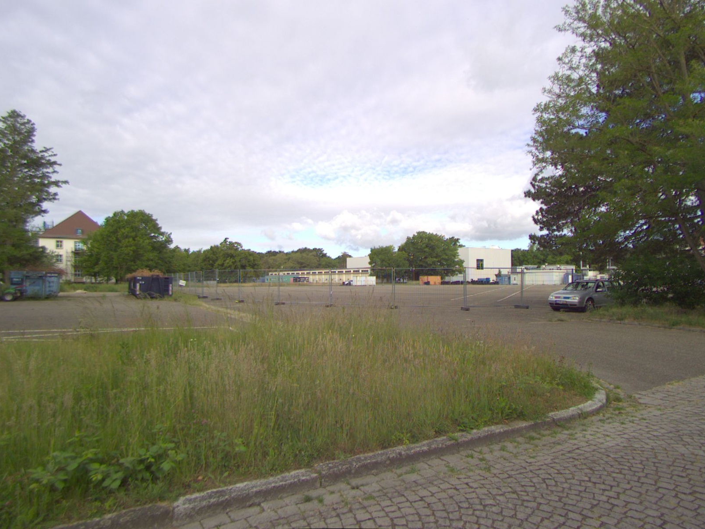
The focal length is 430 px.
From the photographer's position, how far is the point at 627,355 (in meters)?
8.61

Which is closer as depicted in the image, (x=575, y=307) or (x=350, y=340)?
(x=350, y=340)

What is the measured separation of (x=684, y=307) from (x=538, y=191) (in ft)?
25.4

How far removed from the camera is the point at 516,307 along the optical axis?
66.8 feet

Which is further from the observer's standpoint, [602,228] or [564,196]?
[564,196]

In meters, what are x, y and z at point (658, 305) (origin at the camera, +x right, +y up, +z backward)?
(11.23, -1.46, -16.25)

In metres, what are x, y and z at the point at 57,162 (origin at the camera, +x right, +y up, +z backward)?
(-53.27, 17.75, -76.71)

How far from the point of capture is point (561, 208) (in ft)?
77.4

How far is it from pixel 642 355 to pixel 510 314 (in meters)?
8.86

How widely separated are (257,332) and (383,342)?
2352 mm

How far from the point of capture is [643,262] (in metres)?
16.5

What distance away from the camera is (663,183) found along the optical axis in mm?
13898

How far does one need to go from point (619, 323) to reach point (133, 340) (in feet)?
46.8

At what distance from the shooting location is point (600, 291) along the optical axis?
1841 cm

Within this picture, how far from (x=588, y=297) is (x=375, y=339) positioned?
17133 mm

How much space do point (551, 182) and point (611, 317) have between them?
1024 centimetres

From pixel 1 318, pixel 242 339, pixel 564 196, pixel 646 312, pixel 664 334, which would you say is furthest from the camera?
pixel 564 196

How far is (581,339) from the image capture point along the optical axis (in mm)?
10517

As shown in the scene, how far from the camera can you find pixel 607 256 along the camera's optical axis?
29.2 m

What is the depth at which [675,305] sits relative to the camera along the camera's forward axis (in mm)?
15973

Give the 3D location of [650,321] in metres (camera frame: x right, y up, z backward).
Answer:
(9.82, -1.81, -14.62)

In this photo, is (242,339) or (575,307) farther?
(575,307)

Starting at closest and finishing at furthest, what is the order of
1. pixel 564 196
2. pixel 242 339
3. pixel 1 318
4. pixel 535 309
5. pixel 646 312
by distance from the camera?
pixel 242 339
pixel 1 318
pixel 646 312
pixel 535 309
pixel 564 196
